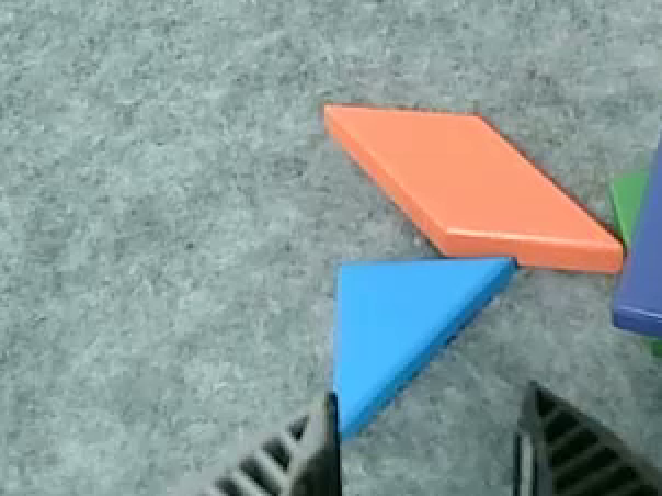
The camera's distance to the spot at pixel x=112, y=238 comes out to 20.1 cm.
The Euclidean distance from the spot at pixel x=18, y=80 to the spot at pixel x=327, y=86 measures 6.9 cm.
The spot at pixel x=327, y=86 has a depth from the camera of 21.0 cm.
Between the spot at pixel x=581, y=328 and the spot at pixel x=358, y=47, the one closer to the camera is the spot at pixel x=581, y=328.
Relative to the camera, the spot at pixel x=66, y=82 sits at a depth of 22.3 cm.
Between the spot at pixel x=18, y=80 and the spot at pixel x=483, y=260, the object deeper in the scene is the spot at pixel x=18, y=80.
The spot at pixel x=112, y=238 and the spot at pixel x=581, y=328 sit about 9.3 cm from each other.
